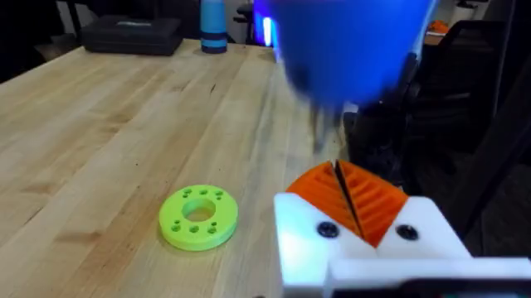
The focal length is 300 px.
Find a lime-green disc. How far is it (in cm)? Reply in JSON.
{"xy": [196, 236], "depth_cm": 31.5}
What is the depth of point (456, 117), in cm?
134.8
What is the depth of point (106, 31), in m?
0.777
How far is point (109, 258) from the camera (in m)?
0.309
